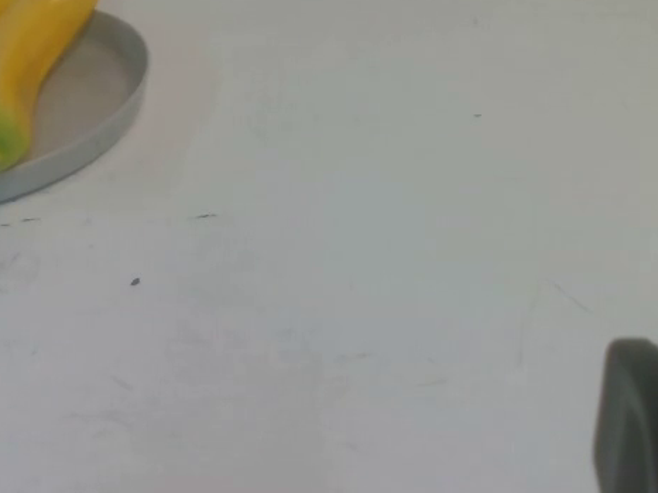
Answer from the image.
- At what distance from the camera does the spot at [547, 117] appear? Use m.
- Roughly 0.43 metres.
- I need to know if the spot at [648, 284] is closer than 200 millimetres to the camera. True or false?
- false
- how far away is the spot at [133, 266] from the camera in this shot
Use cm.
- Depth: 36 centimetres.
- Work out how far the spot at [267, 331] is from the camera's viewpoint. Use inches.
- The camera is 13 inches from the spot at [267, 331].
